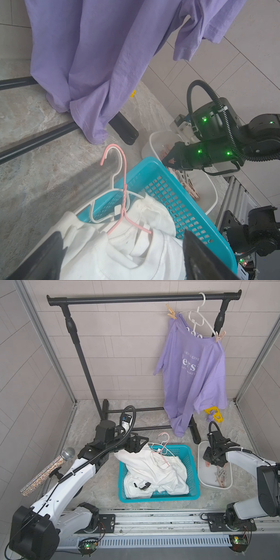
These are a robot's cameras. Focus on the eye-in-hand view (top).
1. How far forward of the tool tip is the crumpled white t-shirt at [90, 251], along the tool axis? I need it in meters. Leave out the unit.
0.046
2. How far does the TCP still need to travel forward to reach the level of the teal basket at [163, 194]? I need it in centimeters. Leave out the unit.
20.8
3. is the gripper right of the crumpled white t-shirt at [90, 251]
Yes
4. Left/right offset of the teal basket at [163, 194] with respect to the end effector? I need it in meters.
0.089 to the right
